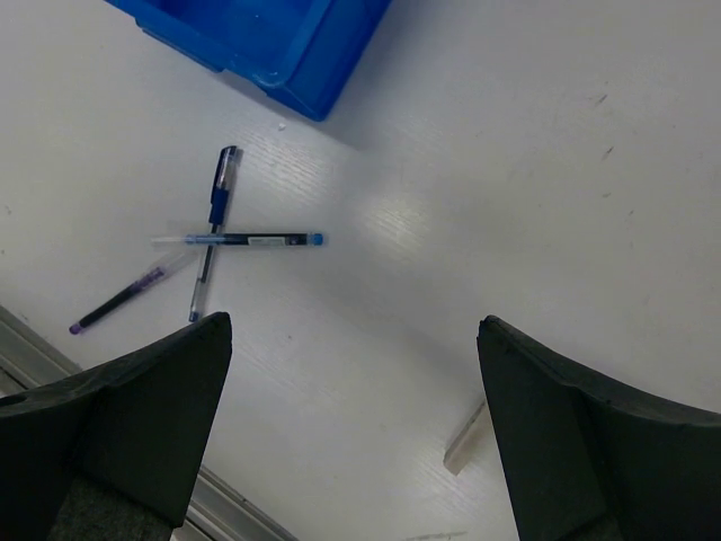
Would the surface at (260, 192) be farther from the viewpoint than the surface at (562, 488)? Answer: yep
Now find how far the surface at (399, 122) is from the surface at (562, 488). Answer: 0.292 meters
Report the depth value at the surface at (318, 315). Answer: 0.346 meters
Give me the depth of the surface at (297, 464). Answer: 0.351 meters
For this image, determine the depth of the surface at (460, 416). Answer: 0.321 meters
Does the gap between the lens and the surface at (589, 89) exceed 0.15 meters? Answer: yep
